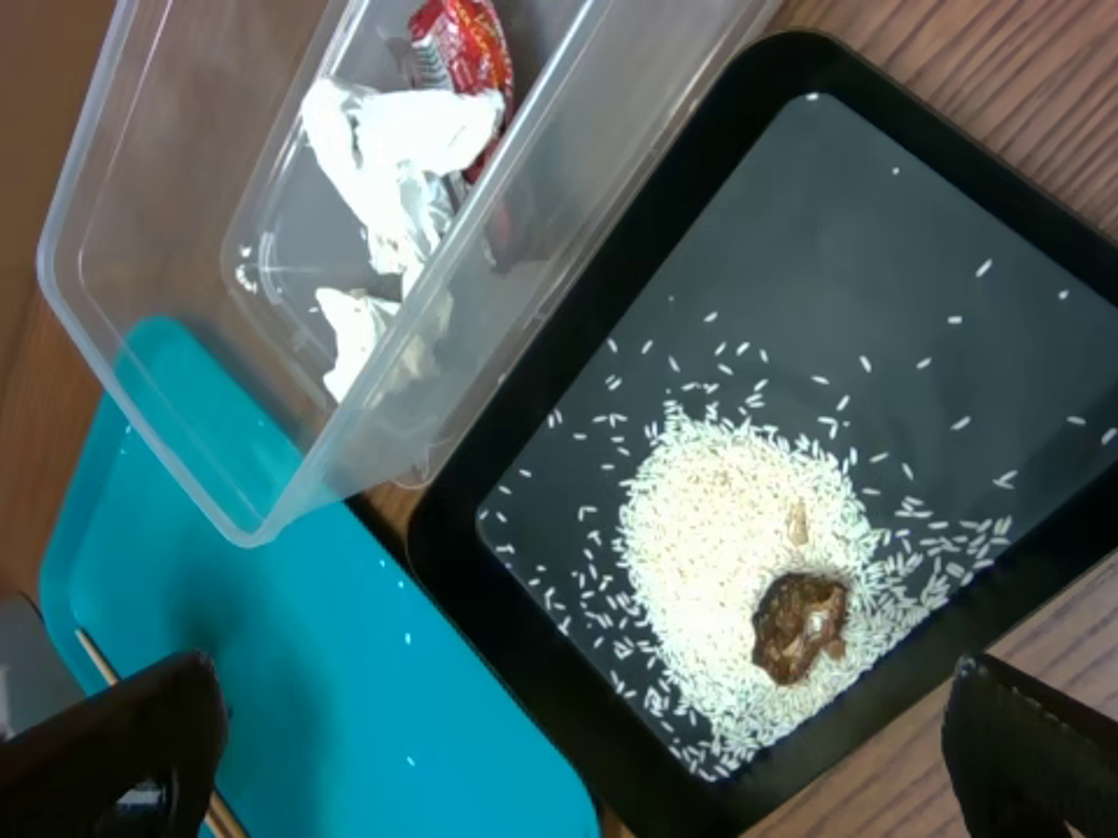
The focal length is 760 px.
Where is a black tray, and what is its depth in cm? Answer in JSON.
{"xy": [1086, 306], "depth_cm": 24.3}
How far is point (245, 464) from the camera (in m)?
0.360
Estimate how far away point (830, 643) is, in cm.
29.4
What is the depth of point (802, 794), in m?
0.310
